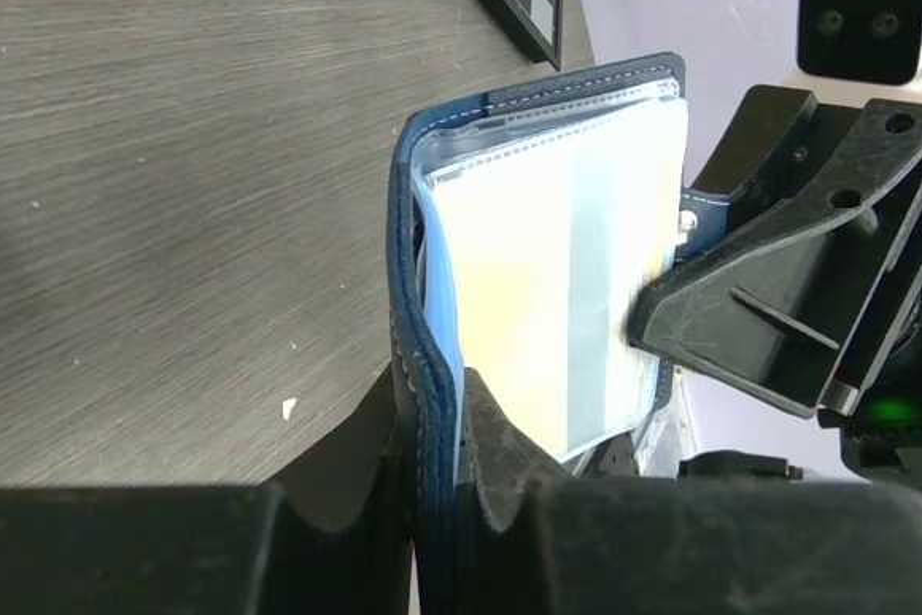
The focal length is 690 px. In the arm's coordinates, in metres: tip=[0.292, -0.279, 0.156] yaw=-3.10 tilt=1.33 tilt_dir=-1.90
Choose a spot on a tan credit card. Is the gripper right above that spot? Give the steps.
Tan credit card: pixel (514, 312)
Going straight down, the gripper lands at: (81, 407)
Error right in the picture: about 0.010 m
Error up in the picture: about 0.013 m
Picture right, in the arm's axes = (cos(yaw), sin(yaw)) = (cos(-3.10), sin(-3.10)) = (-0.999, -0.042)
Picture up, in the arm's axes = (-sin(yaw), cos(yaw)) = (0.042, -0.999)
Move = error right * picture right + error up * picture up = 0.010 * (-0.999, -0.042) + 0.013 * (0.042, -0.999) = (-0.009, -0.013) m
Goal = tip + move = (0.292, -0.279) + (-0.009, -0.013) = (0.283, -0.292) m
Length of the move = sqrt((-0.009)^2 + (-0.013)^2) = 0.016 m
Lined up (within 0.02 m)? 0.016 < 0.02, so yes
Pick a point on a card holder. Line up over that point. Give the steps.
Card holder: pixel (553, 272)
Going straight down, the gripper lands at: (81, 407)
Error right in the picture: about 0.014 m
Error up in the picture: about 0.021 m
Picture right, in the arm's axes = (cos(yaw), sin(yaw)) = (cos(-3.10), sin(-3.10)) = (-0.999, -0.042)
Picture up, in the arm's axes = (-sin(yaw), cos(yaw)) = (0.042, -0.999)
Move = error right * picture right + error up * picture up = 0.014 * (-0.999, -0.042) + 0.021 * (0.042, -0.999) = (-0.013, -0.022) m
Goal = tip + move = (0.292, -0.279) + (-0.013, -0.022) = (0.279, -0.301) m
Length of the move = sqrt((-0.013)^2 + (-0.022)^2) = 0.026 m
Lined up before the move (within 0.02 m)? 0.026 >= 0.02, so no
